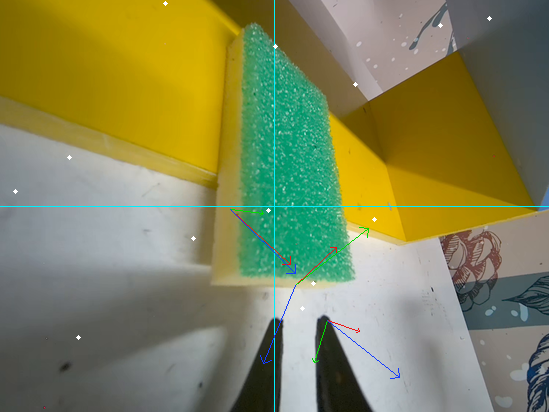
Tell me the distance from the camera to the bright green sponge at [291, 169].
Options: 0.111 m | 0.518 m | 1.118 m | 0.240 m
0.111 m
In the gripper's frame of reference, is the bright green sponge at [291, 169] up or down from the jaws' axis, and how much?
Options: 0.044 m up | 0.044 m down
0.044 m up
